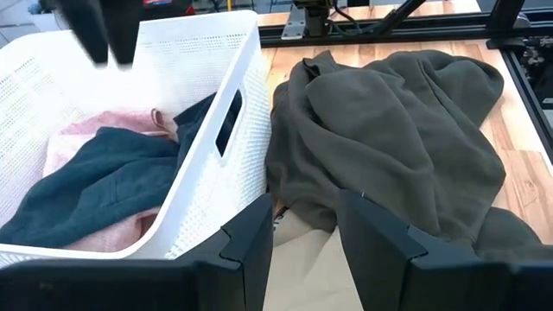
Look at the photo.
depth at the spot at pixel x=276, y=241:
33.5cm
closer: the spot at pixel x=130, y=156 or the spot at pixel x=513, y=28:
the spot at pixel x=130, y=156
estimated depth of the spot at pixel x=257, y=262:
8.2cm
